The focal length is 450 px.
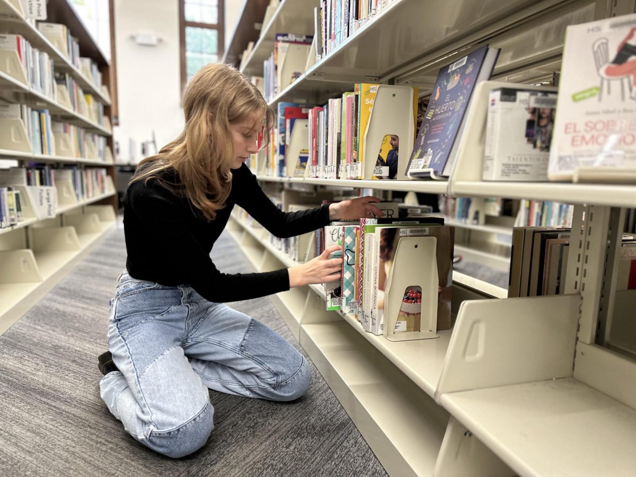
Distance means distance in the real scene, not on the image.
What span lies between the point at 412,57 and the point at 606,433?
1221mm

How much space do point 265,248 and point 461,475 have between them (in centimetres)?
239

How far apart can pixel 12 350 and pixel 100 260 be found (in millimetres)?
1832

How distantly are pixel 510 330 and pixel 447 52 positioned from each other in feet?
3.00

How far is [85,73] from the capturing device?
4355mm

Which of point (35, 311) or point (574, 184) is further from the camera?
point (35, 311)

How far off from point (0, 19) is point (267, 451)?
8.61 feet

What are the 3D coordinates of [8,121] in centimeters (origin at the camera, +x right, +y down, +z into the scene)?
(-173, -65, 251)

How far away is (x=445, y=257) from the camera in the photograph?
124 cm

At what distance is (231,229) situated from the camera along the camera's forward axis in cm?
496

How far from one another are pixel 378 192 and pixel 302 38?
3.21 ft

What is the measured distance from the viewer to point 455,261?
3541 millimetres

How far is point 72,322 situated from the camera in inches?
82.7

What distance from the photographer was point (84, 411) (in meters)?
1.35

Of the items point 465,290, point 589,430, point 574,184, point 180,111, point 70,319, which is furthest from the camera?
point 180,111

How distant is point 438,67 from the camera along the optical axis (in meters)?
1.52

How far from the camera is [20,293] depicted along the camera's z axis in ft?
7.41

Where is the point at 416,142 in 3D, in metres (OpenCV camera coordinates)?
(0.26, -0.25, 1.17)

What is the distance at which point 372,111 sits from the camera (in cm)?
133

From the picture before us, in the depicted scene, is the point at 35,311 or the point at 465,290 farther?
the point at 35,311

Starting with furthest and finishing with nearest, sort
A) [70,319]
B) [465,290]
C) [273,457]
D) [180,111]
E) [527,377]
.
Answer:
[180,111] > [70,319] > [465,290] > [273,457] > [527,377]

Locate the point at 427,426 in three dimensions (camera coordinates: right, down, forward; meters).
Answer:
(0.29, 0.49, 1.18)

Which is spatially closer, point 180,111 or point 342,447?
point 342,447
